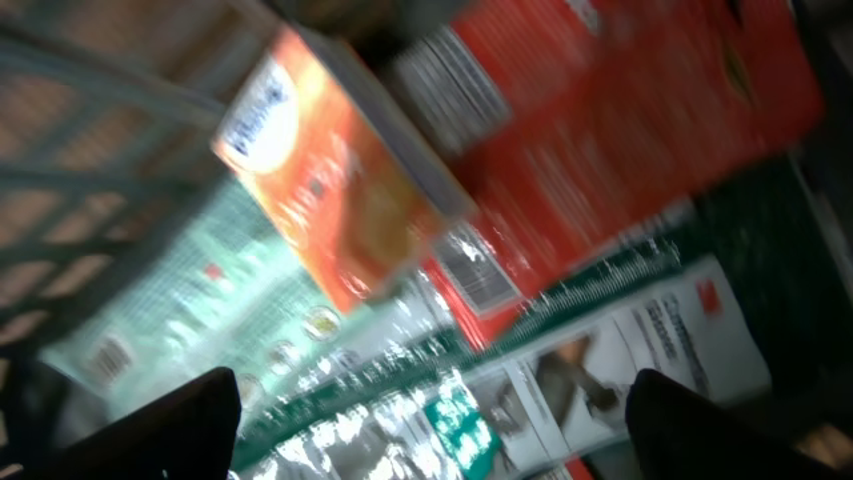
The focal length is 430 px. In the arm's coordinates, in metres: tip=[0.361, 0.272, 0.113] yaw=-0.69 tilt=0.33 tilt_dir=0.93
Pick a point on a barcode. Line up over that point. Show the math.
Barcode: at (475, 274)
Where the gripper would land: (430, 301)
Error right in the image: about 0.016 m
Error up in the image: about 0.014 m
Image right, in the arm's axes = (cos(yaw), sin(yaw)) = (cos(-0.69), sin(-0.69)) = (0.771, -0.637)
Image up, in the arm's axes = (-sin(yaw), cos(yaw)) = (0.637, 0.771)
Move = error right * image right + error up * image up = 0.016 * (0.771, -0.637) + 0.014 * (0.637, 0.771) = (0.021, 0.001) m
Target = tip + move = (0.361, 0.272) + (0.021, 0.001) = (0.382, 0.273) m
Distance to move = sqrt(0.021^2 + 0.001^2) = 0.021 m
Already lined up (within 0.02 m)? 0.021 >= 0.02, so no
